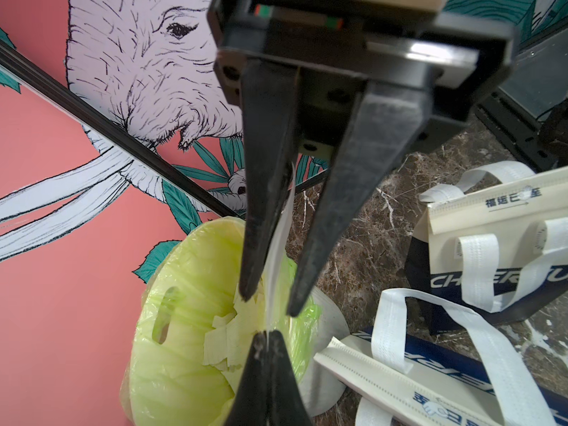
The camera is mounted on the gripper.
Operator: Farther one, the point at x=529, y=190 or the point at x=38, y=331?
(A) the point at x=529, y=190
(B) the point at x=38, y=331
Robot: B
Operator: What's farther from the viewpoint: the point at x=274, y=62 or the point at x=77, y=212?
(A) the point at x=77, y=212
(B) the point at x=274, y=62
Robot: A
Operator: Need the farther of the point at x=277, y=63 and the point at x=218, y=301 from the camera.
(A) the point at x=277, y=63
(B) the point at x=218, y=301
Robot: B
Operator: camera to the point at x=43, y=15 distance pls
(A) 25.2 cm
(B) 41.0 cm
Robot: B
Operator: Can you estimate how far the point at x=218, y=301 is from the point at x=529, y=190?
(A) 47.0 cm
(B) 27.2 cm
Robot: A
